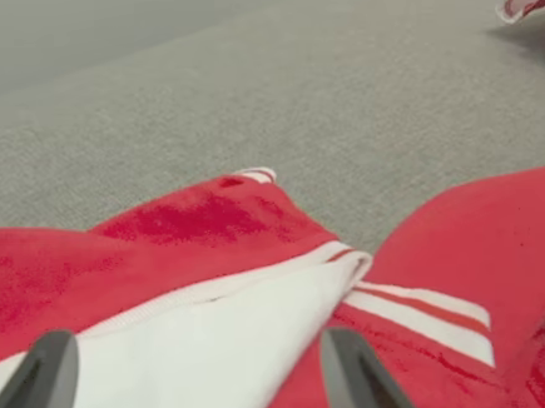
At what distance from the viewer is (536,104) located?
37.0cm

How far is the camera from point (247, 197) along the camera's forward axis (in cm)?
20.4

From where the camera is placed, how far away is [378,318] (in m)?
0.164

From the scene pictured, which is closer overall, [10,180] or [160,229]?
[160,229]

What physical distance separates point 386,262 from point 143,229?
78 mm

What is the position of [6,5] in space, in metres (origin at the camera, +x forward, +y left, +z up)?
(0.635, 0.267, 0.200)

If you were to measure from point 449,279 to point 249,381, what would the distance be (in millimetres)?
75

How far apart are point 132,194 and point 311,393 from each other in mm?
158

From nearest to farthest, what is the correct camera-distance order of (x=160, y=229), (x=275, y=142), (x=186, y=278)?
(x=186, y=278) → (x=160, y=229) → (x=275, y=142)

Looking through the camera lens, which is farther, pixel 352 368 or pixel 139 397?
pixel 139 397

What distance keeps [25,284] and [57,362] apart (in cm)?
8.2

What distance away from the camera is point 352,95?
1.193 feet

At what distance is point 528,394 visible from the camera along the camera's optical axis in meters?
0.178

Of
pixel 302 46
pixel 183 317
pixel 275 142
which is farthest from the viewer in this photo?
pixel 302 46

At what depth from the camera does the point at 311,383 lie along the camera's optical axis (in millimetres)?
145

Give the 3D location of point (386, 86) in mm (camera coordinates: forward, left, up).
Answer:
(374, -65, 65)

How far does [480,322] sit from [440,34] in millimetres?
326

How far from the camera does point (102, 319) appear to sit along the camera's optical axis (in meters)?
0.157

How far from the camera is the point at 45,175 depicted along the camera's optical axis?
0.286 m

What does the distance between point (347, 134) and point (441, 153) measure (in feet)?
0.153

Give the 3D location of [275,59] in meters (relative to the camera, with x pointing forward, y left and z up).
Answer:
(0.404, -0.002, 0.088)

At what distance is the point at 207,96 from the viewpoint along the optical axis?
35.5 cm

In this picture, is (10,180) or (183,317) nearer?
(183,317)
